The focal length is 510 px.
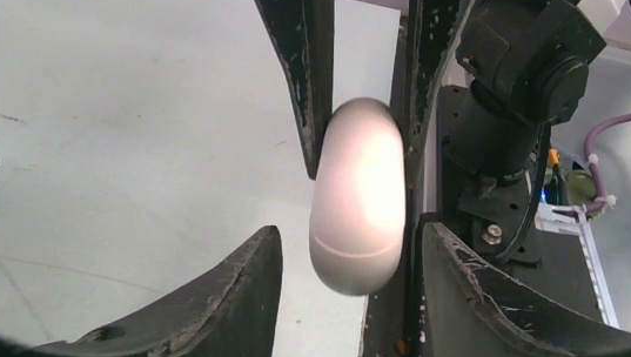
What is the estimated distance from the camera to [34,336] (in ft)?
0.866

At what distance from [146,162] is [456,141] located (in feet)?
0.735

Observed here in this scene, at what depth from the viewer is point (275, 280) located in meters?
0.148

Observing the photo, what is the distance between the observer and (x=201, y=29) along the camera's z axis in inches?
19.68

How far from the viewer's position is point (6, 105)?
0.384 meters

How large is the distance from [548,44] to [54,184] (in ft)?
1.035

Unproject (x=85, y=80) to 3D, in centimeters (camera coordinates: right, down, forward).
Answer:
(-18.3, -7.9, 41.7)

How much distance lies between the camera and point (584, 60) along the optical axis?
11.48 inches

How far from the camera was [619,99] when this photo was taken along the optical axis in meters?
0.512

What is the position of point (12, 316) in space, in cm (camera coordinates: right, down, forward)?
(-15.4, 7.0, 27.0)

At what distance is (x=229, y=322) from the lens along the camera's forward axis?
92 mm

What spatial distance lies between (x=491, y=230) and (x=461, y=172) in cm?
5.7

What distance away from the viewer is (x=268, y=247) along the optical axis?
0.436ft

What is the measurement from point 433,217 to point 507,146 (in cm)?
7.3

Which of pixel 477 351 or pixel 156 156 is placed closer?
pixel 477 351

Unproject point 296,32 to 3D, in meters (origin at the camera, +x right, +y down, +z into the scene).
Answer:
(-0.005, -0.038, 0.132)

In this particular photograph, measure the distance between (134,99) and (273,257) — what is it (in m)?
0.305

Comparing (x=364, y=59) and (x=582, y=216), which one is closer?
(x=582, y=216)

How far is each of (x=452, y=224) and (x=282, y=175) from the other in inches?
4.96

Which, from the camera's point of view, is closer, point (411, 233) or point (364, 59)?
point (411, 233)

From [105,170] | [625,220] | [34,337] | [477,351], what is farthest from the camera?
[625,220]

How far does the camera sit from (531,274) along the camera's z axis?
12.75 inches

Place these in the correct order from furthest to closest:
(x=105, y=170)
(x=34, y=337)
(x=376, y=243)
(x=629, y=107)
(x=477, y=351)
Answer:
1. (x=629, y=107)
2. (x=105, y=170)
3. (x=34, y=337)
4. (x=376, y=243)
5. (x=477, y=351)
